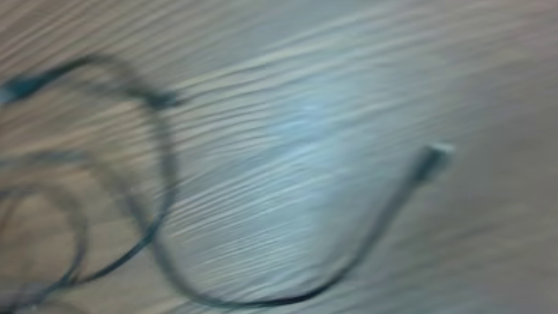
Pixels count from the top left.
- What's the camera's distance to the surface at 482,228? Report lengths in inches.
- 12.6 in
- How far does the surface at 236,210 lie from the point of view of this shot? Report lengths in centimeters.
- 35.0 cm
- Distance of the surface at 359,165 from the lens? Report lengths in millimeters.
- 335 mm
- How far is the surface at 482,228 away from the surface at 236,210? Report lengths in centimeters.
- 17.7 cm
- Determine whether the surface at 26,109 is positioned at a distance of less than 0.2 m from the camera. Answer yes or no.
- no
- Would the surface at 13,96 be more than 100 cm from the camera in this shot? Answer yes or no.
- no
